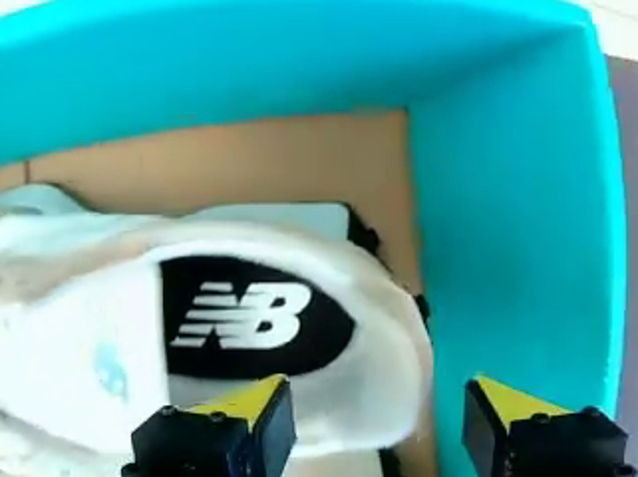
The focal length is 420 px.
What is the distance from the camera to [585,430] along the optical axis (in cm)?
7.0

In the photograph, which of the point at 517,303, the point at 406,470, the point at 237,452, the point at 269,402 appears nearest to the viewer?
the point at 237,452

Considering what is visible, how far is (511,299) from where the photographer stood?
5.84 inches

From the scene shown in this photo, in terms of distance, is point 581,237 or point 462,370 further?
point 462,370

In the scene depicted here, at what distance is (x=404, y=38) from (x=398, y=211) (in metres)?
0.13

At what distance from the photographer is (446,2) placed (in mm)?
83

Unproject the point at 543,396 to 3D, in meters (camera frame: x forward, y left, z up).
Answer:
(0.133, -0.082, -0.061)

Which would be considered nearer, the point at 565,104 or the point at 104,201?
the point at 565,104

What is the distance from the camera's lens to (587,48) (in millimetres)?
89

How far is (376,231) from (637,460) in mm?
403

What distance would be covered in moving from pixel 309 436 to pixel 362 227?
11.0cm

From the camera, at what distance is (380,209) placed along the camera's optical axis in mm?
225

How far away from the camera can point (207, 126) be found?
0.20 meters

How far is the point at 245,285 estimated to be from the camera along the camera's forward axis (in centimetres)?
19.4

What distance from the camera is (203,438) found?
0.264 feet

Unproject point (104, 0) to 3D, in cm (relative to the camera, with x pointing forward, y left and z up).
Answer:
(6.8, 4.6, 4.7)

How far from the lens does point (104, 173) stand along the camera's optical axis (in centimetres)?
19.4

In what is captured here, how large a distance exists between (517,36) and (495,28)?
1.2cm

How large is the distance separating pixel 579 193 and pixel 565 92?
3.1 cm

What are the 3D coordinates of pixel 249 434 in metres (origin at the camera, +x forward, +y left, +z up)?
(0.086, 0.017, -0.044)

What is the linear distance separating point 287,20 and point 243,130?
12.0cm

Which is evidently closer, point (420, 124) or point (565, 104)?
point (565, 104)

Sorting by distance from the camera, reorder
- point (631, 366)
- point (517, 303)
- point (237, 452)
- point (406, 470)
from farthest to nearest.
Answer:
point (631, 366), point (406, 470), point (517, 303), point (237, 452)
